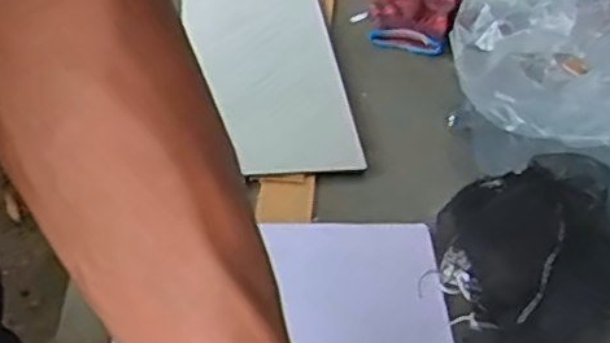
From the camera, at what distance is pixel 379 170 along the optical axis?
60.4cm

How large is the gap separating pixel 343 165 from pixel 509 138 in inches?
5.13

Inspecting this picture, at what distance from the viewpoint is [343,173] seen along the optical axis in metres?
0.585

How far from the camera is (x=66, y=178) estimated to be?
248 mm

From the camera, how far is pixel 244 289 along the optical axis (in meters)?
0.253

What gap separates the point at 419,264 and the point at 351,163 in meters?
0.122

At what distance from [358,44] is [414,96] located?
0.123 m

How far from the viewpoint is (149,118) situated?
0.794 feet

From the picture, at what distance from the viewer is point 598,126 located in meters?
0.558

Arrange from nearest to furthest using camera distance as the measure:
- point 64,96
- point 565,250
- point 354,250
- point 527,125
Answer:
point 64,96
point 565,250
point 354,250
point 527,125

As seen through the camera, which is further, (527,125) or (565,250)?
(527,125)

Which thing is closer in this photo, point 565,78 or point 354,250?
point 354,250

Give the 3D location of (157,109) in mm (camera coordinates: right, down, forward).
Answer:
(-46, -19, 244)

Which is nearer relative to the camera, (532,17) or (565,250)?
(565,250)

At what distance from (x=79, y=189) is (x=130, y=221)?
2.0cm

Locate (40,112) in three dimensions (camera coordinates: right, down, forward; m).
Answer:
(-0.081, -0.018, 0.246)

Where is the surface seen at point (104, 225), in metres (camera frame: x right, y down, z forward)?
(-0.063, 0.017, 0.248)

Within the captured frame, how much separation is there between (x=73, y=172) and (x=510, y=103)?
1.373ft

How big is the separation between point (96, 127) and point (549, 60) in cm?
52.0

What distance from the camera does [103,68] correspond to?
239mm

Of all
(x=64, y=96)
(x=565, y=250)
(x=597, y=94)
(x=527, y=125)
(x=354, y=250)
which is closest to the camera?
(x=64, y=96)

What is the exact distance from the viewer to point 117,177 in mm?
244

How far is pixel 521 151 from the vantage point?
1.897 ft
